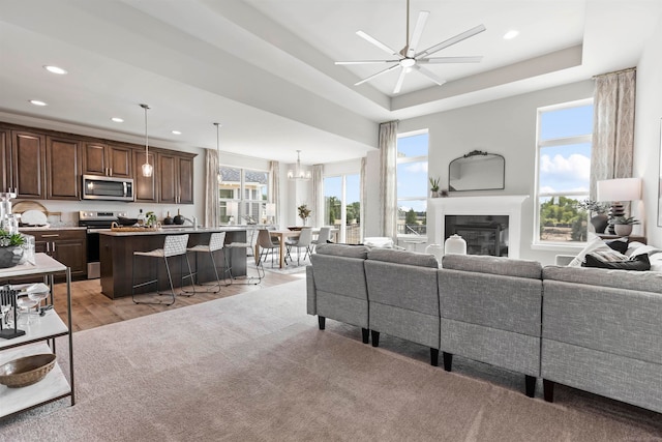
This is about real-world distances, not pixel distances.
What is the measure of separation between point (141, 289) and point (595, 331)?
195 inches

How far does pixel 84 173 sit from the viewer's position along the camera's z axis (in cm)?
553

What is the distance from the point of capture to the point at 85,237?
5316 millimetres

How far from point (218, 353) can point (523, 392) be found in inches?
87.4

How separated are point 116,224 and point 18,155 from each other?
168cm

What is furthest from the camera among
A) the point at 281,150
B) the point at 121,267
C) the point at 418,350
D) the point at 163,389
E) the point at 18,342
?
the point at 281,150

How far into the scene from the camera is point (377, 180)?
6.98m

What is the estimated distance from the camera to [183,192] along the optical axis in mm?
6930

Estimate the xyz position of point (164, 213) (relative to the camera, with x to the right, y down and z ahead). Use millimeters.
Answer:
(-3685, -161, 6879)

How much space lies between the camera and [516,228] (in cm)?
525

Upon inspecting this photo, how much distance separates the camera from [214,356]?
8.12ft

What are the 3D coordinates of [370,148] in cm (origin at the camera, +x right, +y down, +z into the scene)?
(88, -161, 689)

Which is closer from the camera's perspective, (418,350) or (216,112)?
(418,350)

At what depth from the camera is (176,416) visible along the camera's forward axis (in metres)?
1.74

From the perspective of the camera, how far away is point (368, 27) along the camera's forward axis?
12.8 feet

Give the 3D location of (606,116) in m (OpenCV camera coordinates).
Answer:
(3.97, -1.51, 4.47)

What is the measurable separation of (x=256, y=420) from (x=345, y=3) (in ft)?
13.0

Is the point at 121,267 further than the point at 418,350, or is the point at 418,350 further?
the point at 121,267

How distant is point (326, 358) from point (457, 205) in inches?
174

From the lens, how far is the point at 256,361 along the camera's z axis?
2381 millimetres

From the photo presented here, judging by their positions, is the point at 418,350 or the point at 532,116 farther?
the point at 532,116

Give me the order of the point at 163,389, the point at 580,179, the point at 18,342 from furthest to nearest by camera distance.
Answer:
the point at 580,179, the point at 163,389, the point at 18,342

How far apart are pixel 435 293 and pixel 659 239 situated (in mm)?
2571
